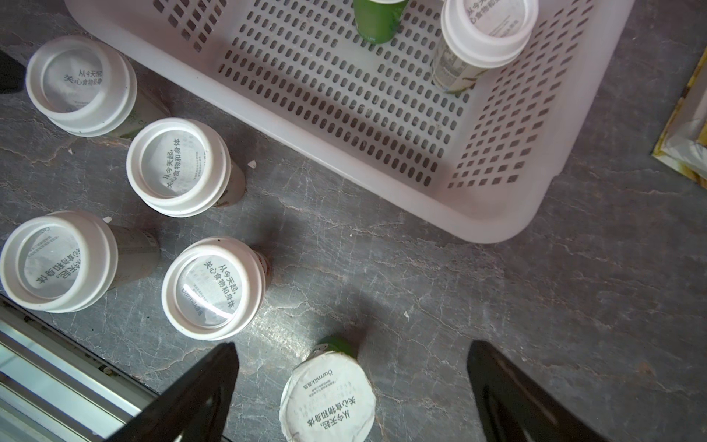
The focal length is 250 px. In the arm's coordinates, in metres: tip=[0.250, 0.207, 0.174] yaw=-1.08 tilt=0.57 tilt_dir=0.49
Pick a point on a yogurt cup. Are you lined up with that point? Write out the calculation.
Yogurt cup: pixel (70, 256)
Going straight down, the gripper lands at: (350, 287)
Gap right in the picture ≈ -0.211 m
Gap up in the picture ≈ 0.030 m
Picture right, in the arm's axes = (cos(yaw), sin(yaw)) = (cos(-1.08), sin(-1.08)) = (0.471, -0.882)
Picture up, in the arm's axes = (-sin(yaw), cos(yaw)) = (0.882, 0.471)
Move = gap right × picture right + gap up × picture up = -0.211 × (0.471, -0.882) + 0.030 × (0.882, 0.471) = (-0.073, 0.200) m
New position = tip + move = (0.250, 0.207) + (-0.073, 0.200) = (0.177, 0.407) m
Distance to move = √((-0.073)² + 0.200²) = 0.213 m
Lined up (within 0.02 m)? 0.213 ≥ 0.02, so no
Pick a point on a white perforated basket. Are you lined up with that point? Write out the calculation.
White perforated basket: pixel (462, 158)
Going straight down, the gripper lands at: (350, 287)
Gap right in the picture ≈ 0.111 m
Gap up in the picture ≈ 0.121 m
Picture right, in the arm's axes = (cos(yaw), sin(yaw)) = (cos(-1.08), sin(-1.08)) = (0.471, -0.882)
Picture up, in the arm's axes = (-sin(yaw), cos(yaw)) = (0.882, 0.471)
Move = gap right × picture right + gap up × picture up = 0.111 × (0.471, -0.882) + 0.121 × (0.882, 0.471) = (0.159, -0.041) m
New position = tip + move = (0.250, 0.207) + (0.159, -0.041) = (0.409, 0.166) m
Distance to move = √(0.159² + (-0.041)²) = 0.164 m
Lined up (within 0.02 m)? 0.164 ≥ 0.02, so no
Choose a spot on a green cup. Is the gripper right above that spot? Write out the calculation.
Green cup: pixel (379, 14)
Going straight down, the gripper lands at: (350, 287)
Gap right in the picture ≈ 0.024 m
Gap up in the picture ≈ 0.233 m
Picture right, in the arm's axes = (cos(yaw), sin(yaw)) = (cos(-1.08), sin(-1.08)) = (0.471, -0.882)
Picture up, in the arm's axes = (-sin(yaw), cos(yaw)) = (0.882, 0.471)
Move = gap right × picture right + gap up × picture up = 0.024 × (0.471, -0.882) + 0.233 × (0.882, 0.471) = (0.217, 0.089) m
New position = tip + move = (0.250, 0.207) + (0.217, 0.089) = (0.467, 0.296) m
Distance to move = √(0.217² + 0.089²) = 0.235 m
Lined up (within 0.02 m)? 0.235 ≥ 0.02, so no
